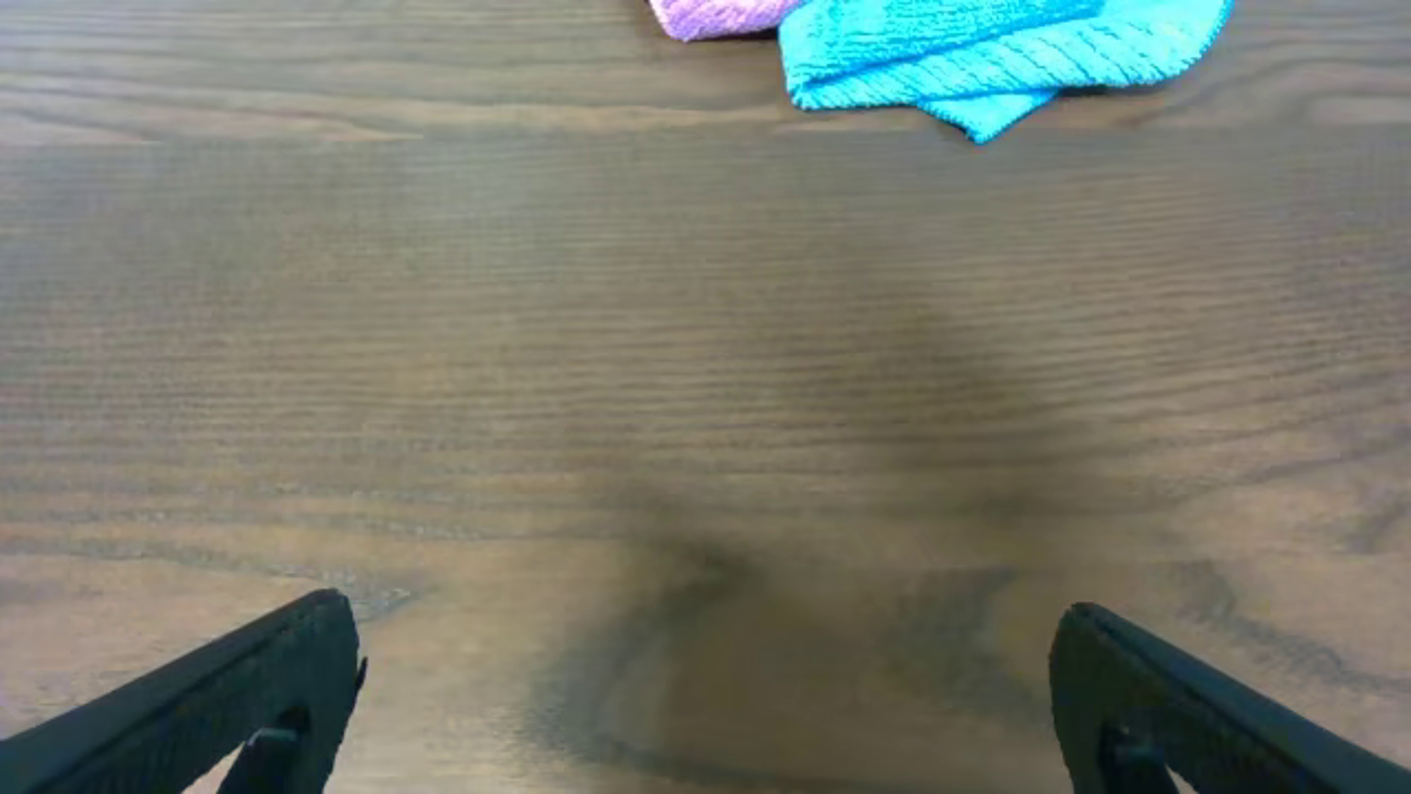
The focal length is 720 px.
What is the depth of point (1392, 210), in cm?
26.4
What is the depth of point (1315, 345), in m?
0.234
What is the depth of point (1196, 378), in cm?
22.7
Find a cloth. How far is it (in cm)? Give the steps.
Location: (977, 67)
Edges: (785, 71), (1182, 71)
Size in pixels = 1182 − 785 = 397 px
True size ≈ 15.9 cm
Distance from the camera = focal length × true size / size in pixels = 720 × 15.9 / 397 = 28.8 cm
